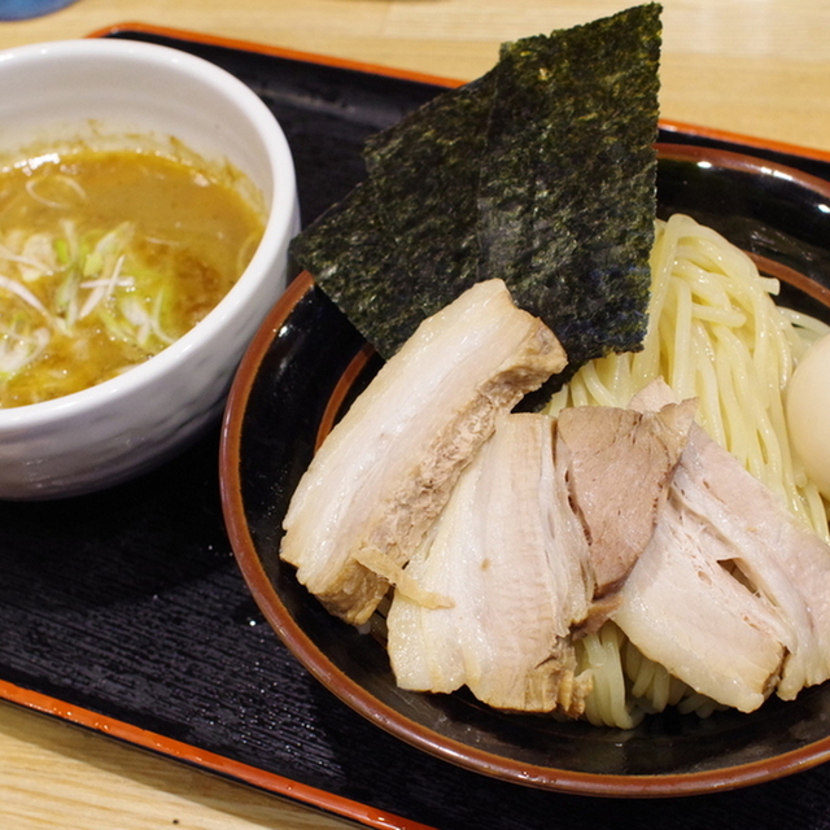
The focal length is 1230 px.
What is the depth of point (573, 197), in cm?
32.8
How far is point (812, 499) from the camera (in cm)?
32.4
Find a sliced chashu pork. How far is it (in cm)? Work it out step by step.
Pixel: (410, 446)
Opposite edges: (306, 586), (511, 301)
Apparent size = sqrt((511 - 306)^2 + (586 - 301)^2) = 351 px
True size ≈ 8.8 cm
Depth = focal length * true size / apparent size = 1230 * 8.8 / 351 = 30.8 cm
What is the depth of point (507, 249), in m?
0.330
